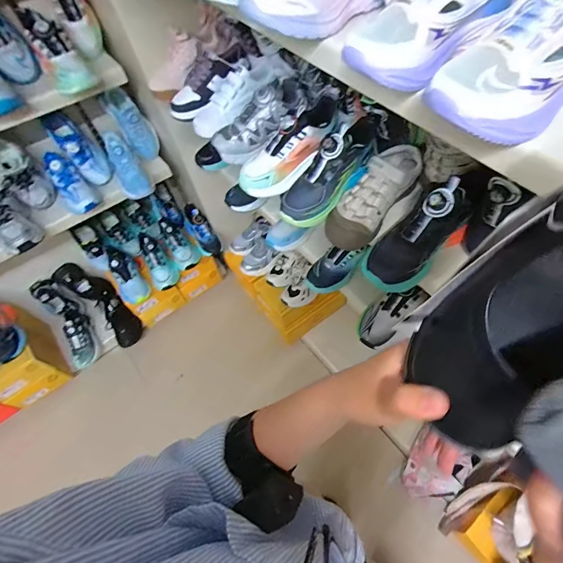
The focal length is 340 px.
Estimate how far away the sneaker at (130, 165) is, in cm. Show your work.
Edge pixels: (108, 131), (142, 198)
Physical size parallel to the image plane: about 25.0 cm
Apparent size = sqrt((142 - 108)^2 + (198 - 131)^2) = 75 px
Depth = focal length * physical size / apparent size = 340 * 25.0 / 75 = 113.3 cm
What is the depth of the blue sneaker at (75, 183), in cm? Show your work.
Edge pixels: (43, 154), (94, 209)
Physical size parallel to the image plane: about 23.2 cm
Apparent size = sqrt((94 - 43)^2 + (209 - 154)^2) = 75 px
Depth = focal length * physical size / apparent size = 340 * 23.2 / 75 = 105.2 cm
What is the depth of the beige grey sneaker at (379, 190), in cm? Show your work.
Edge pixels: (415, 146), (334, 246)
Physical size parallel to the image plane: about 23.4 cm
Apparent size = sqrt((415 - 334)^2 + (246 - 146)^2) = 129 px
Depth = focal length * physical size / apparent size = 340 * 23.4 / 129 = 61.7 cm
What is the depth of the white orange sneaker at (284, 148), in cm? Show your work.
Edge pixels: (241, 189), (337, 103)
Physical size parallel to the image plane: about 25.9 cm
Apparent size = sqrt((337 - 241)^2 + (189 - 103)^2) = 129 px
Depth = focal length * physical size / apparent size = 340 * 25.9 / 129 = 68.3 cm
